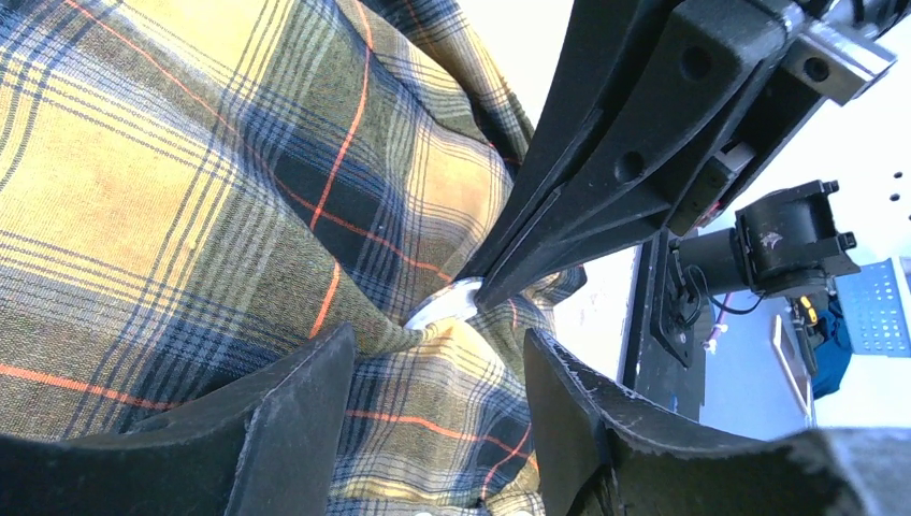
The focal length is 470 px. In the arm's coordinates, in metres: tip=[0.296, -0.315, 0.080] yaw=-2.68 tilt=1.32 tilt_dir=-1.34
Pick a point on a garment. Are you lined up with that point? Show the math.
Garment: at (161, 194)
Where the gripper would land, going straight down: (395, 348)
Error right in the picture: about -0.080 m
Error up in the picture: about 0.034 m
Picture right, in the arm's axes = (cos(yaw), sin(yaw)) = (cos(-2.68), sin(-2.68)) = (-0.895, -0.445)
Picture up, in the arm's axes = (-sin(yaw), cos(yaw)) = (0.445, -0.895)
Move = error right * picture right + error up * picture up = -0.080 * (-0.895, -0.445) + 0.034 * (0.445, -0.895) = (0.087, 0.005) m
Goal = tip + move = (0.296, -0.315) + (0.087, 0.005) = (0.383, -0.310) m
Distance to move = sqrt(0.087^2 + 0.005^2) = 0.087 m
Lined up (within 0.02 m)? 0.087 >= 0.02, so no
